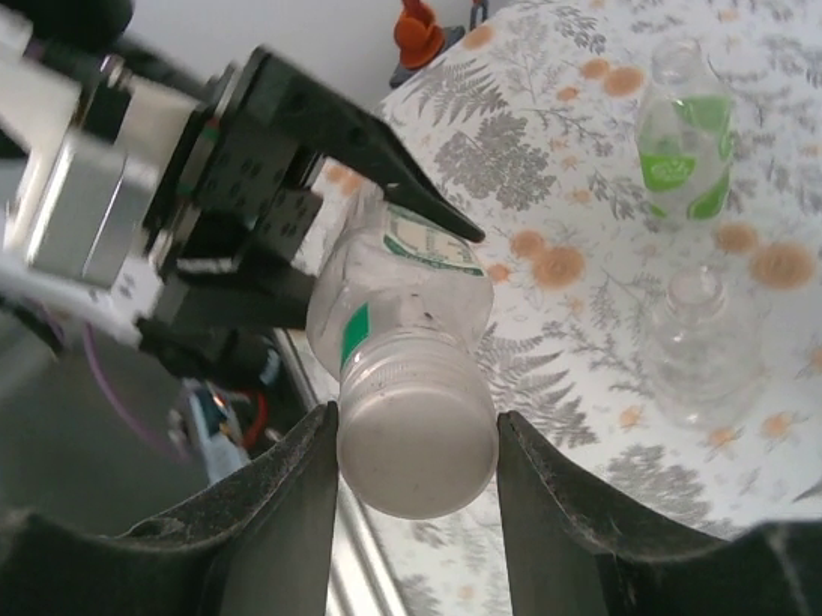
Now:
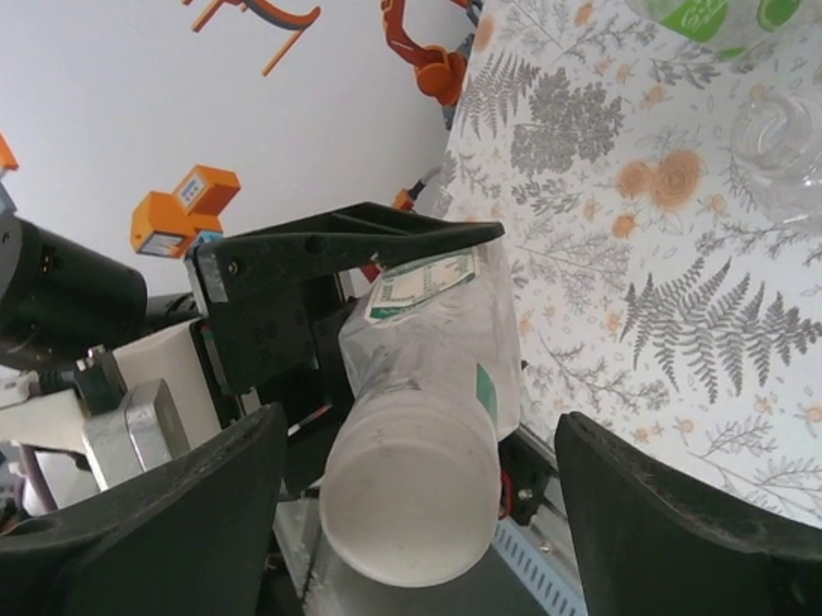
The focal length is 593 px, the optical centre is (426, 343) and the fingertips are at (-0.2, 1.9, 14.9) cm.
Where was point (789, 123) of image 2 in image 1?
[713, 296]
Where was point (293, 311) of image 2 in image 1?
[279, 167]
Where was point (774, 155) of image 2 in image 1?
[686, 309]
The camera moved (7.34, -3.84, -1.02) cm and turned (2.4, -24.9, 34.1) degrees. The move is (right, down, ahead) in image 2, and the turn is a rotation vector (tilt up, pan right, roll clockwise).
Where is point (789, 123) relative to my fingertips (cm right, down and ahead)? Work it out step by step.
In image 1: (713, 296)
Lens distortion: small
Corrected for the turn = (713, 296) rotated by (-2.4, 24.9, -34.1) degrees = (1010, 6)
Parallax in x = 1010 − 789 = 221 px
Pixels from centre = 1010 − 426 = 584 px
Depth = (focal length × move right − pixels from centre × move ahead) ÷ parallax = (593 × 7.34 − 584 × (-1.02)) ÷ 221 = (4352.62 − (-595.68)) ÷ 221 = 4948.3 ÷ 221 = 22.4 cm
Right of the camera ≈ 13.9 cm
Down from the camera ≈ -8.4 cm
From the fingertips = (right, down, depth) − fingertips = (13.9, -8.4, 22.4) − (-0.2, 1.9, 14.9) = (14.1, -10.3, 7.5) cm
If I closed now, would that point be between the fingertips? no
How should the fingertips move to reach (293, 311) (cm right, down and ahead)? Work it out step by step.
In image 1: (279, 167)
Lens distortion: small
Corrected for the turn = (279, 167) rotated by (-2.4, 24.9, -34.1) degrees = (463, 233)
Parallax in x = 463 − 293 = 170 px
Pixels from centre = 463 − 426 = 37 px
Depth = (focal length × move right − pixels from centre × move ahead) ÷ parallax = (593 × 7.34 − 37 × (-1.02)) ÷ 170 = (4352.62 − (-37.74)) ÷ 170 = 4390.36 ÷ 170 = 25.8 cm
Right of the camera = (x − centre x) × depth ÷ focal length = (293 − 426) × 25.8 ÷ 593 = -5.8 cm
Down from the camera = (y − centre y) × depth ÷ focal length = (311 − 343) × 25.8 ÷ 593 = -1.4 cm
From the fingertips = (right, down, depth) − fingertips = (-5.8, -1.4, 25.8) − (-0.2, 1.9, 14.9) = (-5.6, -3.3, 10.9) cm
If I closed now, would that point be between the fingertips? no
